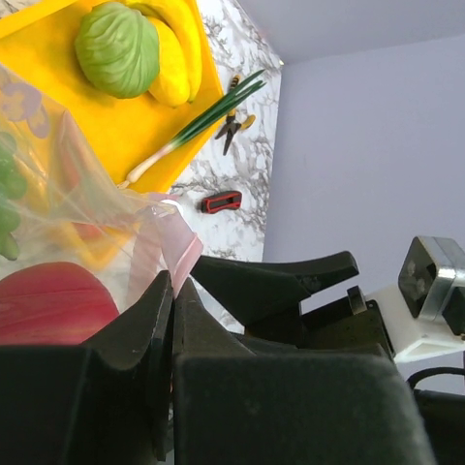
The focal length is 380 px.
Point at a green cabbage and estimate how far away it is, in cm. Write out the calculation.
Position in the image: (116, 43)
Endpoints: (78, 33), (159, 67)
Span in pixels = sqrt((159 - 78)**2 + (67 - 33)**2) = 88 px
Real span ~ 9.4 cm
Distance = focal length * real span / span in pixels = 380 * 9.4 / 88 = 40.6 cm
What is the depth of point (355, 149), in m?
0.888
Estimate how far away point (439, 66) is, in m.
0.808
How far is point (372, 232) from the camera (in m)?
0.852
